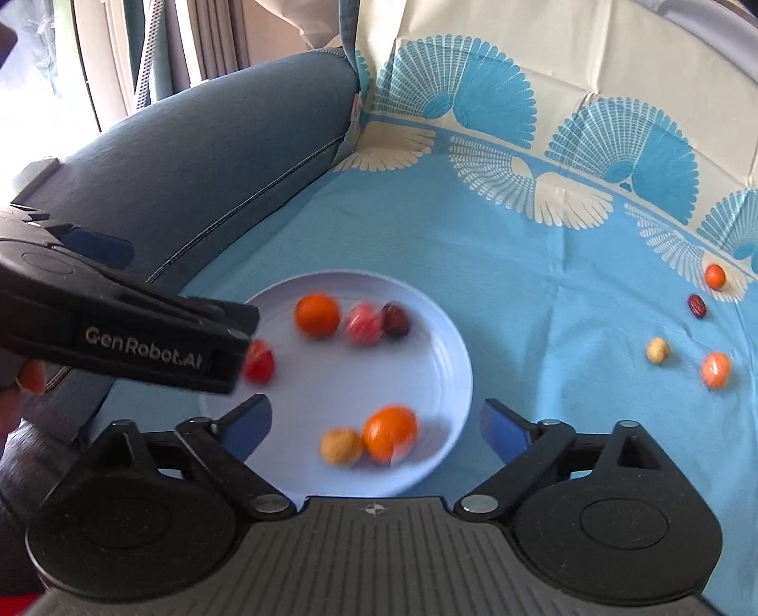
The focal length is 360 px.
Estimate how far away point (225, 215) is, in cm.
35.0
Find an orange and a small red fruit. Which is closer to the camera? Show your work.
Orange: at (391, 430), depth ≈ 21.2 cm
Small red fruit: at (259, 364), depth ≈ 25.1 cm
Depths: 21.2 < 25.1
Answer: orange
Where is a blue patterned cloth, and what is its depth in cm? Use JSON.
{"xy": [562, 257], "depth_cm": 36.5}
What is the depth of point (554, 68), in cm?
37.6
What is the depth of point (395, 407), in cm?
22.6
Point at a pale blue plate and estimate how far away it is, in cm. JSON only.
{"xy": [332, 384], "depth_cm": 26.2}
